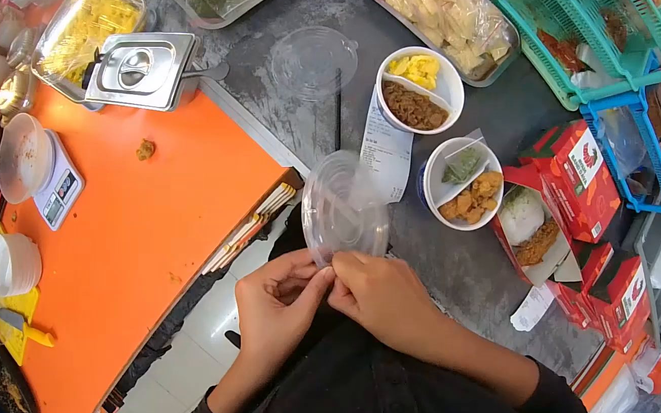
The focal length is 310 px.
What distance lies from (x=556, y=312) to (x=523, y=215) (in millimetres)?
276

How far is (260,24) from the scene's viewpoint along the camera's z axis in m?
0.449

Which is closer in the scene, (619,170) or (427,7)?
(427,7)

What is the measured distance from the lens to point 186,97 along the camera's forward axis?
1.456 feet

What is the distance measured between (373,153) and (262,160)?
16.6 cm

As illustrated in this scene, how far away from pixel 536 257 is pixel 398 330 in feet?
1.202

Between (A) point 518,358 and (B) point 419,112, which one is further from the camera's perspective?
(B) point 419,112

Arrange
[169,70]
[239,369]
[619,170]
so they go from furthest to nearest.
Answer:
[619,170] → [169,70] → [239,369]

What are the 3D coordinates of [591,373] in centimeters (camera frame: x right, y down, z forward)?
(70.4, 43.4, 51.3)

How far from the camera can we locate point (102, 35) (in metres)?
0.382

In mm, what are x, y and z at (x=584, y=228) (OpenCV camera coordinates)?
(414, 28, 381)

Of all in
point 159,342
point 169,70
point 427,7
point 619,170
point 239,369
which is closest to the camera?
point 239,369

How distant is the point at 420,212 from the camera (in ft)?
1.571

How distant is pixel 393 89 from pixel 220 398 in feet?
1.422

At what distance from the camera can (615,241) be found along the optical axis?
502mm

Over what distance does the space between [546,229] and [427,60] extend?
1.097ft

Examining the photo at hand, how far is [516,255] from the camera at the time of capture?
0.461m

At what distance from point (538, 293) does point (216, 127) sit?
66.2cm

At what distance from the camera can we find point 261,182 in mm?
462

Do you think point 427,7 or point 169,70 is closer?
point 169,70

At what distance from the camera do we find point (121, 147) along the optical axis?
44.4cm

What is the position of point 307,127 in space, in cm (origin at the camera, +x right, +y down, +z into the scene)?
(-3.5, -12.1, 46.1)

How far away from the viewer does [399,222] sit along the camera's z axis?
0.478 meters
